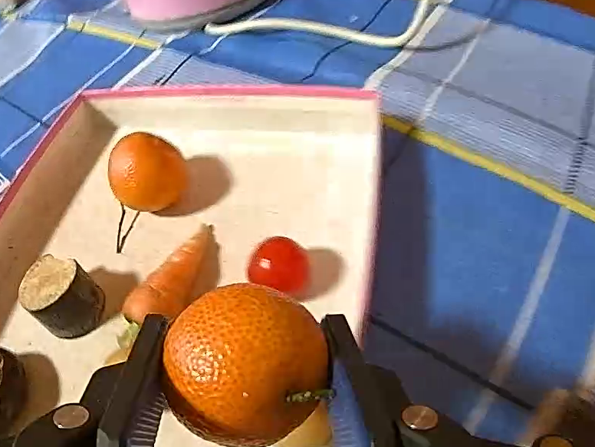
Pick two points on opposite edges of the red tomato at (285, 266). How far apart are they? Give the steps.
Real size: about 2.5 cm
Endpoints: (251, 254), (310, 275)
Size in pixels = sqrt((310 - 251)^2 + (275 - 254)^2) = 63 px
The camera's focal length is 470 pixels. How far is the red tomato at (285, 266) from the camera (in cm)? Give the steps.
Depth = focal length * real size / size in pixels = 470 * 2.5 / 63 = 18.7 cm
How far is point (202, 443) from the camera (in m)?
0.162
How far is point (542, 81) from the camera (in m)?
0.260
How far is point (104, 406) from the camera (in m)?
0.078
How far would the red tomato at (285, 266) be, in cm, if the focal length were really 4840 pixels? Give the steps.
Depth = focal length * real size / size in pixels = 4840 * 2.5 / 63 = 192.1 cm
